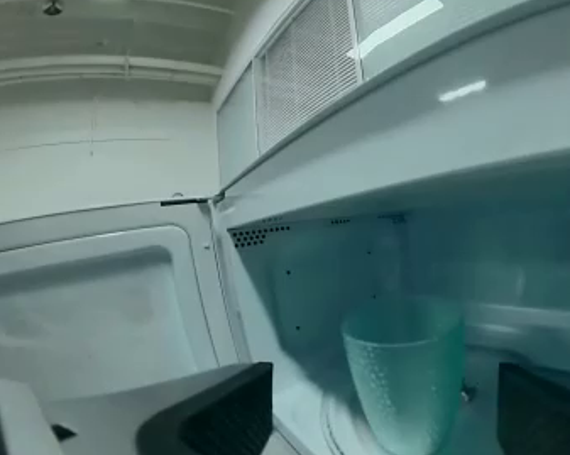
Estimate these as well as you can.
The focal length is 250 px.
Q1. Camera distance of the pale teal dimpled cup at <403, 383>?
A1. 11.3 centimetres.

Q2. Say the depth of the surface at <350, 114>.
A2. 8.0 centimetres.

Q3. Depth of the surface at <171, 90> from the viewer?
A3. 288.8 centimetres.

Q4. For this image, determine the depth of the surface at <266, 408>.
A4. 7.9 centimetres.

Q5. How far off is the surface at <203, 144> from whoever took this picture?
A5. 298.7 centimetres.

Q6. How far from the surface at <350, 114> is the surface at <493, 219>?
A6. 28.3 centimetres.

